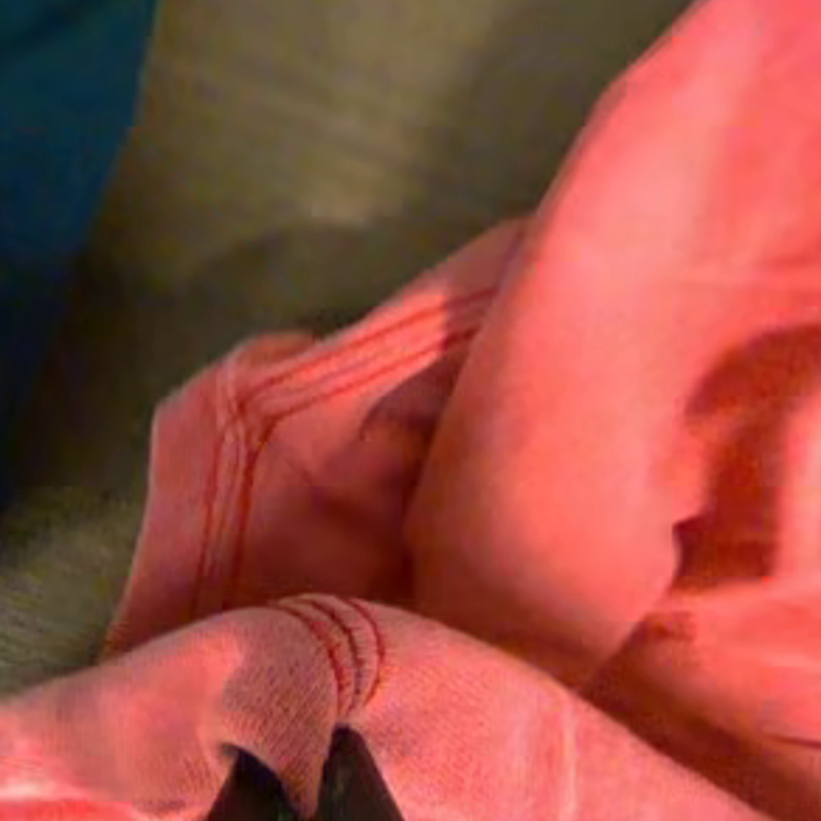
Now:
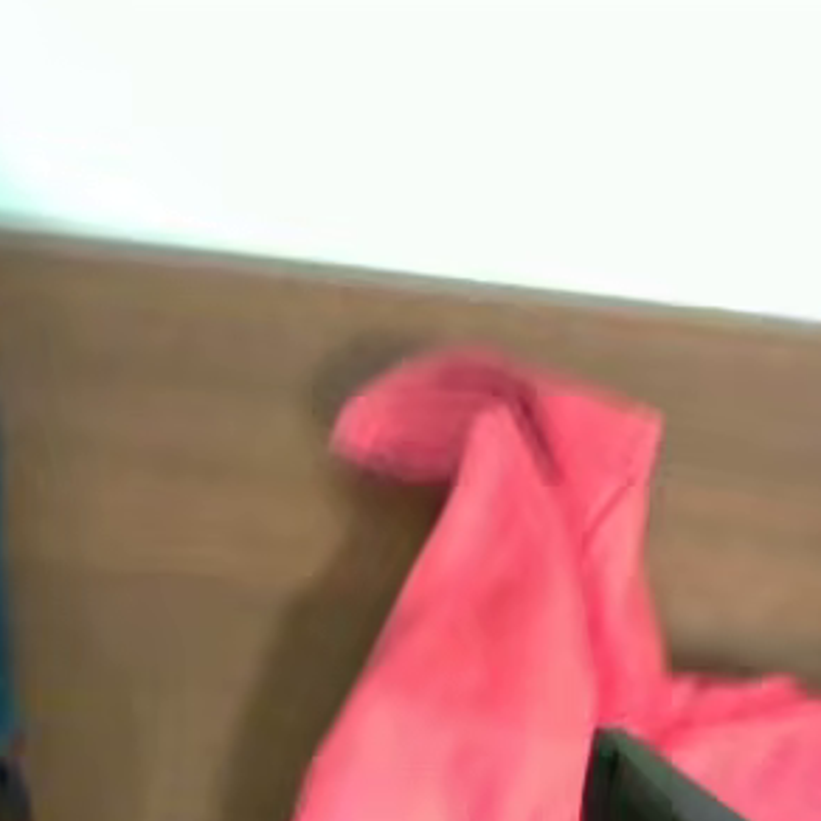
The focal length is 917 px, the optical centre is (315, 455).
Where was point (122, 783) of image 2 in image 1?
[297, 91]
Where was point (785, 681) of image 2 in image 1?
out of view
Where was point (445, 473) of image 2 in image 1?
out of view
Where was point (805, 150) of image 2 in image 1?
out of view
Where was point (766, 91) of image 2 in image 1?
out of view
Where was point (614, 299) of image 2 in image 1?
out of view
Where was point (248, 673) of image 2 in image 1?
out of view
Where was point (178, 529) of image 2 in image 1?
out of view
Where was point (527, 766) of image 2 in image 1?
out of view
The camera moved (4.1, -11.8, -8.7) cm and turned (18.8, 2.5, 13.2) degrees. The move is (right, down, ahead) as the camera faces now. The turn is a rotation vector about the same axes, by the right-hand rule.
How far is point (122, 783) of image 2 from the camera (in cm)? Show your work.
In image 1: (297, 91)
Lens distortion: small
With the camera's turn undone = (297, 91) rotated by (-18.8, -2.5, -13.2) degrees = (215, 423)
Disparity in y = 423 - 783 = -360 px
Pixels from centre = 423 - 455 = -32 px
Depth = (focal length * move down - pixels from centre * move ahead) / disparity = (917 * (-11.8) - (-32) * (-8.7)) / (-360) = (-10820.6 - 278.4) / (-360) = -11099 / (-360) = 30.8 cm
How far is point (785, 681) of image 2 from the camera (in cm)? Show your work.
In image 1: out of view, so can't triangulate
Depth by eye ≈ 33.7 cm
